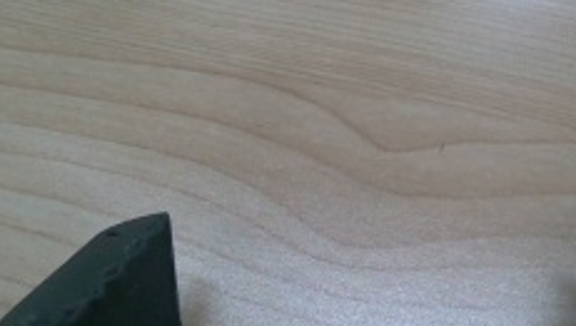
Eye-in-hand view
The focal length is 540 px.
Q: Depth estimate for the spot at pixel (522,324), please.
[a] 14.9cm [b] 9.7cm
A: [b]
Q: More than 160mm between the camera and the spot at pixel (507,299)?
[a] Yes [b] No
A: [b]
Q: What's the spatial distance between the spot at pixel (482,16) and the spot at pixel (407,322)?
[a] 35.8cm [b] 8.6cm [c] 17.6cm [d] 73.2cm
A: [b]
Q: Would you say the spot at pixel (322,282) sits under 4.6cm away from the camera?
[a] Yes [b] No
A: [b]
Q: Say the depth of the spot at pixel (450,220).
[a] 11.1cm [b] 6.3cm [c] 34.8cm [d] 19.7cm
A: [a]
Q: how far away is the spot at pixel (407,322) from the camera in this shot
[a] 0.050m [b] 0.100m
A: [b]
